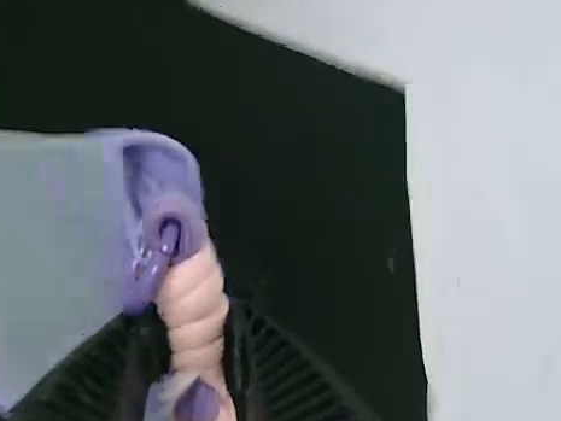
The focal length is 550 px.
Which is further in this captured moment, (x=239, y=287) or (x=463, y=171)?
(x=463, y=171)

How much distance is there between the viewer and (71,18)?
15.20 inches

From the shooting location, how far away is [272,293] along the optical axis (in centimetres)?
42.1

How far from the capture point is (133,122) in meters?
0.391

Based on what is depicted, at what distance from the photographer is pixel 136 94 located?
1.313 ft

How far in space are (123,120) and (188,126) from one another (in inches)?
2.07

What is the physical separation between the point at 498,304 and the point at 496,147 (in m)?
0.163

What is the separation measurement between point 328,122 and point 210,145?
0.134 meters

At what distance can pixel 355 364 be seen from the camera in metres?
0.454

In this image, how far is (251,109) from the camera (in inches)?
18.13

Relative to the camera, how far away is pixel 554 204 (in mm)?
569

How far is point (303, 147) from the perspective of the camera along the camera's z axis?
1.584 feet

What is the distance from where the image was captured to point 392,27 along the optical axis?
63.9cm

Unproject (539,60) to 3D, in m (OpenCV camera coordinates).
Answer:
(0.260, -0.150, 0.586)

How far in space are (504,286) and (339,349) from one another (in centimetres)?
22.1

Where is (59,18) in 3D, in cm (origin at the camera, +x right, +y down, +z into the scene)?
(-15.6, -13.5, 38.1)

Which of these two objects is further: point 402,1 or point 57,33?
point 402,1

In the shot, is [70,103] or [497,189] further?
[497,189]

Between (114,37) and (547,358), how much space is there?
498 millimetres

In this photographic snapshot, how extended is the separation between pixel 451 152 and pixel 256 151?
265mm

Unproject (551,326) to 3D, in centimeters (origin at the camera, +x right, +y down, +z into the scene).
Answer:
(26.5, 11.4, 56.1)
